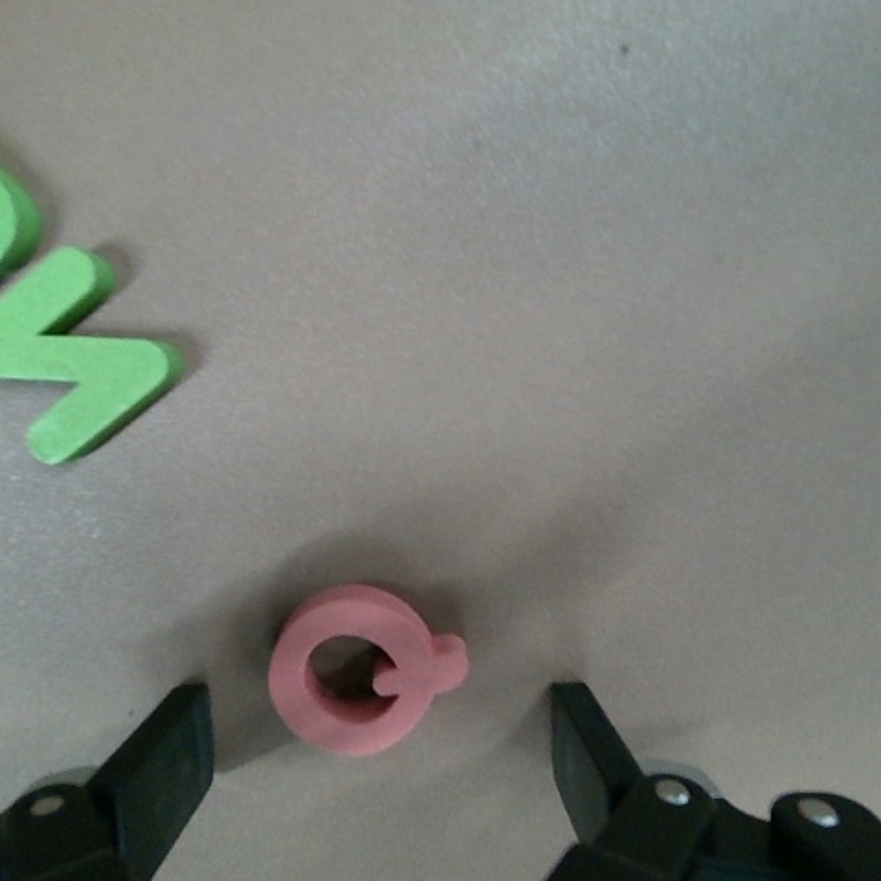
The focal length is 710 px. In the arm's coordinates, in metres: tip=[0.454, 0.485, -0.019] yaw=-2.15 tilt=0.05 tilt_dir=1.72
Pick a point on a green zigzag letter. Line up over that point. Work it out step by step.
Green zigzag letter: at (17, 340)
Where the gripper would land: (381, 701)
Error right in the picture ≈ -0.061 m
Error up in the picture ≈ 0.084 m
Picture right, in the arm's axes = (cos(yaw), sin(yaw)) = (cos(-2.15), sin(-2.15)) = (-0.547, -0.837)
Picture up, in the arm's axes = (-sin(yaw), cos(yaw)) = (0.837, -0.547)
Move = error right * picture right + error up * picture up = -0.061 * (-0.547, -0.837) + 0.084 * (0.837, -0.547) = (0.104, 0.005) m
New position = tip + move = (0.454, 0.485) + (0.104, 0.005) = (0.558, 0.490) m
Distance to move = sqrt(0.104^2 + 0.005^2) = 0.104 m
Lined up before moving (within 0.02 m)? 0.104 >= 0.02, so no
